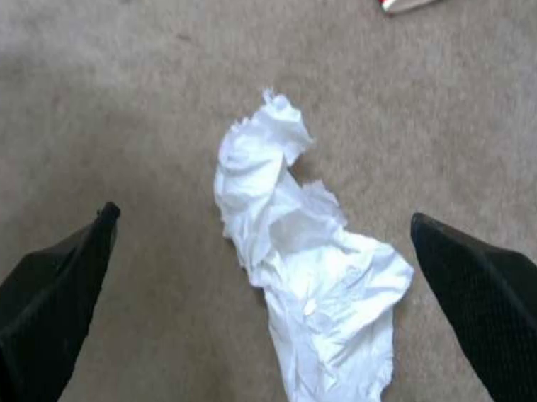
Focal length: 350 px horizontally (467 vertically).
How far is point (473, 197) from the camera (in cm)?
22.2
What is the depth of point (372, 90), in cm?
26.3
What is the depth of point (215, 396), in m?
0.184
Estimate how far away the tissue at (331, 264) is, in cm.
18.4
